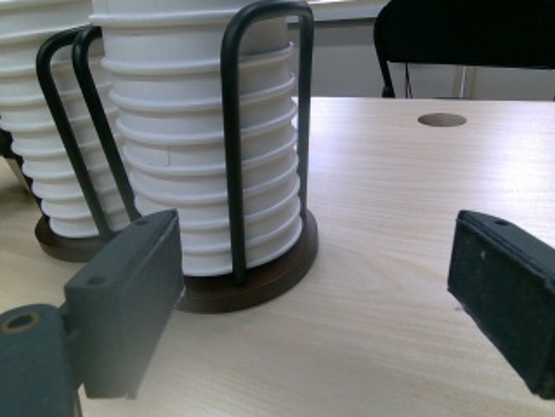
Input: The point at (274, 89) is how far from the camera?
Output: about 0.158 metres
Input: Which has the larger distance to the camera, the point at (19, 296) or the point at (267, 388)?
Output: the point at (19, 296)
Input: the point at (392, 216) further than 0.3 metres from cam
Reply YES or NO.
Output: NO
